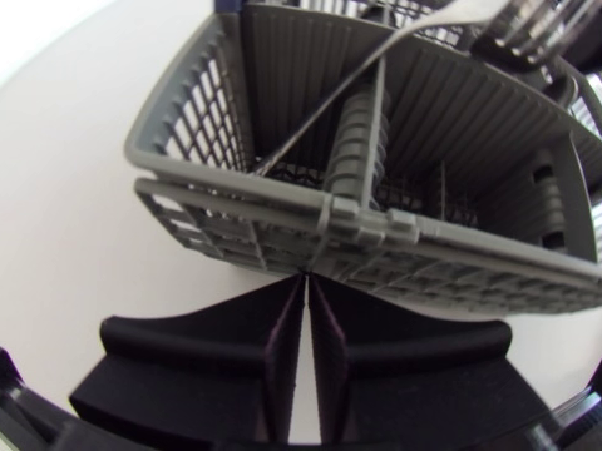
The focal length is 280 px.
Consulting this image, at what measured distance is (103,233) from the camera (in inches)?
6.60

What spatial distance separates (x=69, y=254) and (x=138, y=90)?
0.161m

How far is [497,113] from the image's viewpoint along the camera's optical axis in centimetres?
12.2

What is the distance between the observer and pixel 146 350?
39mm

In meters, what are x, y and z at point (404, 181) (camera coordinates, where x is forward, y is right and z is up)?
(0.187, 0.072, 0.030)

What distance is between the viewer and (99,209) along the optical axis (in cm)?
17.3

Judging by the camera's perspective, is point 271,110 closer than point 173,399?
No

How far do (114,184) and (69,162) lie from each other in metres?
0.068

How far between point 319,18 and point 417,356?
0.431 ft

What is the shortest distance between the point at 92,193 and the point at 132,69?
0.147 metres

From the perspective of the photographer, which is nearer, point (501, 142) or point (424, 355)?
point (424, 355)

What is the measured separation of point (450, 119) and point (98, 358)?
0.266 metres

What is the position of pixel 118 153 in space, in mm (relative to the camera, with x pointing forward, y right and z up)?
(190, -148, 55)

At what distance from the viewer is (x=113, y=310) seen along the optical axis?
0.151 metres

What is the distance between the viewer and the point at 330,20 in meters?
0.103

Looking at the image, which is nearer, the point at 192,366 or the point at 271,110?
the point at 192,366

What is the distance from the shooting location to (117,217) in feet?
0.566

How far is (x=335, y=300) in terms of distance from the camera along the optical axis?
6.8 centimetres

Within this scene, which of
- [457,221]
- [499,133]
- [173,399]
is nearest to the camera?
[173,399]

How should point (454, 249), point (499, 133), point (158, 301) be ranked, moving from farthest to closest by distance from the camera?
point (158, 301) → point (499, 133) → point (454, 249)

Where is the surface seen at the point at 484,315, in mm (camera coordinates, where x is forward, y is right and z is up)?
(155, 122, -63)

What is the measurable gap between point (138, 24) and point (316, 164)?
328 millimetres

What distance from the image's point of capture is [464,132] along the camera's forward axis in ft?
0.462
